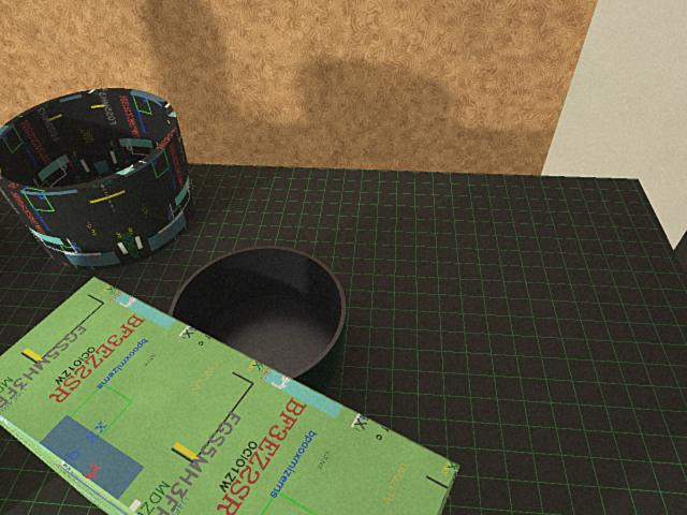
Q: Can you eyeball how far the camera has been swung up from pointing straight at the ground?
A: approx. 43°
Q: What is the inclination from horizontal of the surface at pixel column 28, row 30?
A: approx. 90°
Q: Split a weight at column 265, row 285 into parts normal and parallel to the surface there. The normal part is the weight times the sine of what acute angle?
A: approx. 10°
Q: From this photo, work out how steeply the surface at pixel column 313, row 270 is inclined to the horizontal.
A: approx. 88°
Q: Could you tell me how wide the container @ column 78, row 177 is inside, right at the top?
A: approx. 11 cm
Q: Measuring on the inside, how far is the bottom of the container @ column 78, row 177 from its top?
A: approx. 6 cm
